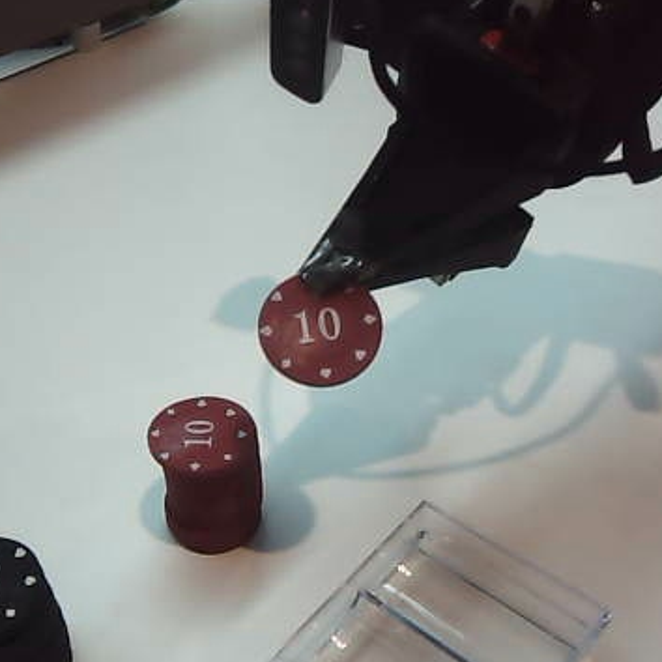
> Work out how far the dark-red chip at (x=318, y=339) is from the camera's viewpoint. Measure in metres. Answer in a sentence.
The dark-red chip at (x=318, y=339) sits 0.262 m from the camera.
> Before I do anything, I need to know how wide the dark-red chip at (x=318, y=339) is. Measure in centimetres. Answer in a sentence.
The estimated width of the dark-red chip at (x=318, y=339) is 3.8 cm.
